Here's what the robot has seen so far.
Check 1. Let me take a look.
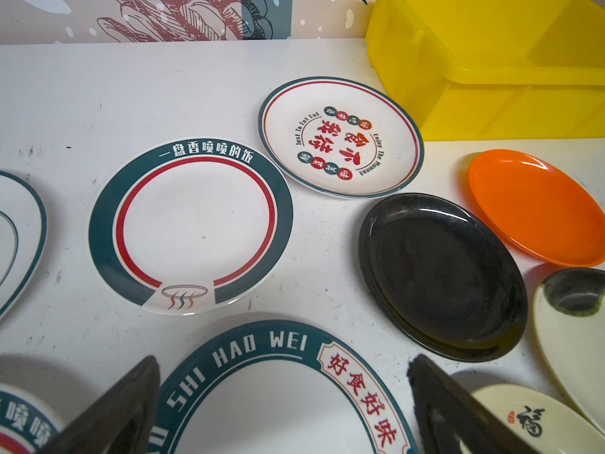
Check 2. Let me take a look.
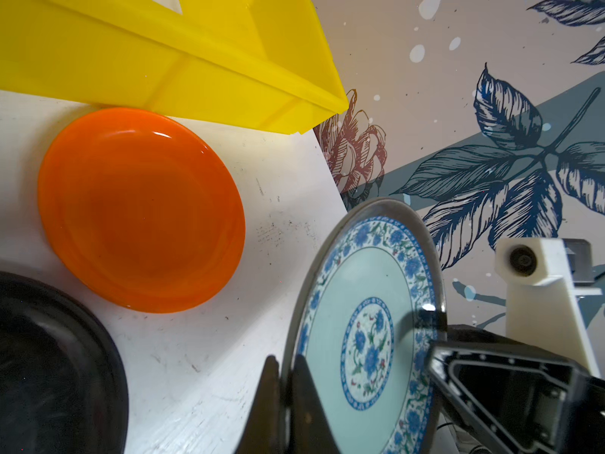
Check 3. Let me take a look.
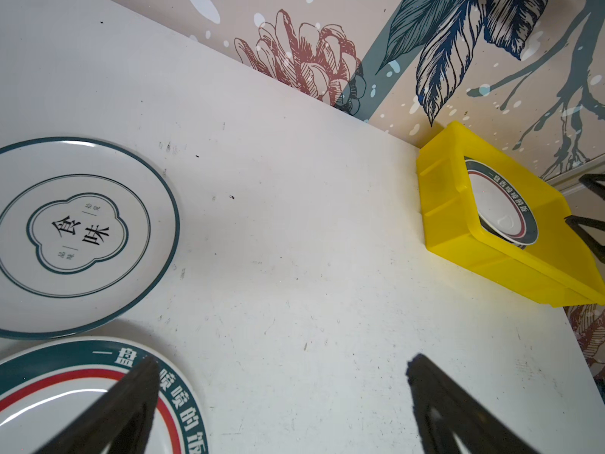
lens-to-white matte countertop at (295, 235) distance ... 0.350 m
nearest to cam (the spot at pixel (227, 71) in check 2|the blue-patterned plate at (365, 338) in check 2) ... the blue-patterned plate at (365, 338) in check 2
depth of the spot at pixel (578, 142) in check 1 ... 0.415 m
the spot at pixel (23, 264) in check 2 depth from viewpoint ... 0.129 m
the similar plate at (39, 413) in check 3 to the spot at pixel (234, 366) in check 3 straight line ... 0.145 m
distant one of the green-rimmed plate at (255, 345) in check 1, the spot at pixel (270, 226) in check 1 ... the spot at pixel (270, 226) in check 1
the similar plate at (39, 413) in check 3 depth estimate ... 0.171 m
